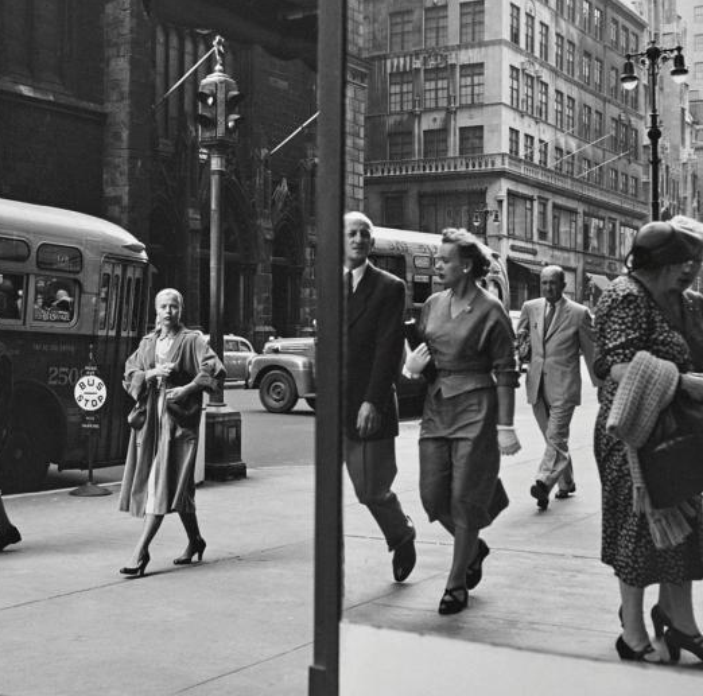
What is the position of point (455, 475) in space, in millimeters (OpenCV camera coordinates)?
(294, 361, 3418)

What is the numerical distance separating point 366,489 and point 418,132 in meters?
1.12

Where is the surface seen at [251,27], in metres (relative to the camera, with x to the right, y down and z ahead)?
(-0.46, -1.48, 5.52)

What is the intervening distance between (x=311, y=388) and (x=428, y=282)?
15952mm

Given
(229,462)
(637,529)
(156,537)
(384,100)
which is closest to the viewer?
(637,529)

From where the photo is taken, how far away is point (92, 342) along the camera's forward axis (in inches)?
460

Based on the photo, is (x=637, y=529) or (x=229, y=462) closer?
(x=637, y=529)

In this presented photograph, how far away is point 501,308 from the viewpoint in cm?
360

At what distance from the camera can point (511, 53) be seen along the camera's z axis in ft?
11.8

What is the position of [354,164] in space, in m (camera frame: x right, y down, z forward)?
(0.01, -0.56, 3.69)

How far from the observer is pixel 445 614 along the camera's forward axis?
332cm

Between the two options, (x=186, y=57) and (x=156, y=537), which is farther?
(x=186, y=57)

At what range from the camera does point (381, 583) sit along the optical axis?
11.4 ft

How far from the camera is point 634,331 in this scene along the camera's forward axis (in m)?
3.39

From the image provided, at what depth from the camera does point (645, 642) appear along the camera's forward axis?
3.05 m

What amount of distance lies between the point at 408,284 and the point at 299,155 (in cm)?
2473

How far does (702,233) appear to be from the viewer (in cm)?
315

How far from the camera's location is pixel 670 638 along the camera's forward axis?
3039 mm

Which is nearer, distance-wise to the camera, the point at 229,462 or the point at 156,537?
the point at 156,537

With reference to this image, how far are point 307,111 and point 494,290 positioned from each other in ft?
67.3

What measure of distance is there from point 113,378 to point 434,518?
29.7 feet

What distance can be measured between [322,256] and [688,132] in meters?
1.08

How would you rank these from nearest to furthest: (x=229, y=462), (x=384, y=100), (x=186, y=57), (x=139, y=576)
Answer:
(x=384, y=100), (x=139, y=576), (x=229, y=462), (x=186, y=57)
